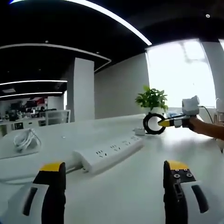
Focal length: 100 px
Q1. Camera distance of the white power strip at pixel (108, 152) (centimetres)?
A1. 21.1cm

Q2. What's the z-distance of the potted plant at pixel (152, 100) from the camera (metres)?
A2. 0.928m

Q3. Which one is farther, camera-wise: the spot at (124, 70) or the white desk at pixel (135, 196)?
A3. the spot at (124, 70)

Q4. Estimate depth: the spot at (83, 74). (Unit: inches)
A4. 100.9in

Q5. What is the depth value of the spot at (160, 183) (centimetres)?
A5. 11.8cm

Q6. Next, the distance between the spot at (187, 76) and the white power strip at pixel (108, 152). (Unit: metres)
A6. 2.390m

